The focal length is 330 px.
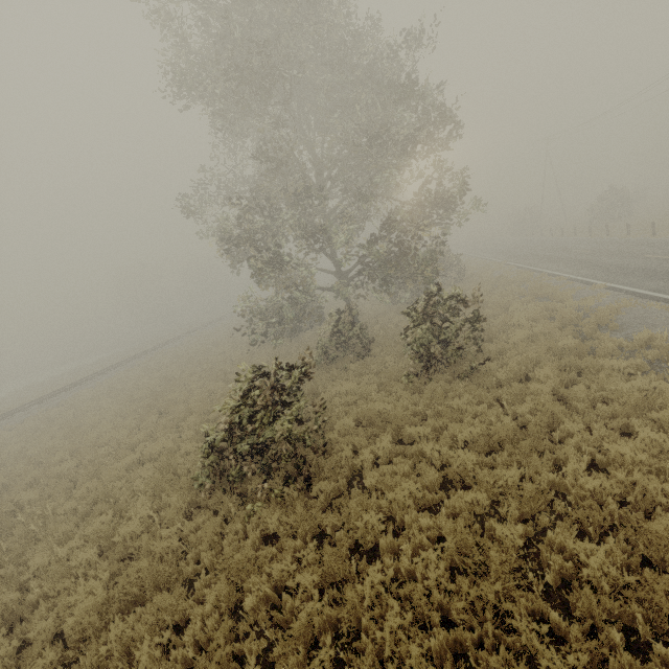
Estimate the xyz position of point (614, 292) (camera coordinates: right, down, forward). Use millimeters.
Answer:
(12271, -1858, 14680)

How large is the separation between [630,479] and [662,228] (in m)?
28.8

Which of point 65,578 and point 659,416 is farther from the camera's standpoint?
point 65,578

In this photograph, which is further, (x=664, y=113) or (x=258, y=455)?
(x=664, y=113)

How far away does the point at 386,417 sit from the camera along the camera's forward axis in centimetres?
994

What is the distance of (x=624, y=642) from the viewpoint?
3.87m

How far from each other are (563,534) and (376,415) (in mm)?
5412

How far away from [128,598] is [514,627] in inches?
256

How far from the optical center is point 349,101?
1655 cm

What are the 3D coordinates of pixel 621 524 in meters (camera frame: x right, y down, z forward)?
(4.48, 2.96, 5.22)

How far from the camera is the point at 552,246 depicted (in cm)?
2964

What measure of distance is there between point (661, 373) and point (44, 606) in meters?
14.1

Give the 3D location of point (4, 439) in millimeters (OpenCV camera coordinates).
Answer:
(-18255, 5815, 18516)

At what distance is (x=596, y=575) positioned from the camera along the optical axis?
4277 mm

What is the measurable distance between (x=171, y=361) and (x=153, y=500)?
21.3 m

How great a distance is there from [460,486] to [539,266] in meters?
22.3

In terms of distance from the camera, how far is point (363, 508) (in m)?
6.48

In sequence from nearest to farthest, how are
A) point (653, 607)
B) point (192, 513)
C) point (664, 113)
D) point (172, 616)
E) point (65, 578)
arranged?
point (653, 607) → point (172, 616) → point (65, 578) → point (192, 513) → point (664, 113)

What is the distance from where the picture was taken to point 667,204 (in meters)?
34.8

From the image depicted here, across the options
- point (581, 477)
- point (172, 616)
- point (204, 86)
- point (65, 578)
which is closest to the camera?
point (172, 616)

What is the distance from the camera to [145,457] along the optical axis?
11.8 metres

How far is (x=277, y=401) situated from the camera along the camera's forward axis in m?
7.61

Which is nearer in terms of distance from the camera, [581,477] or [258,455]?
[581,477]
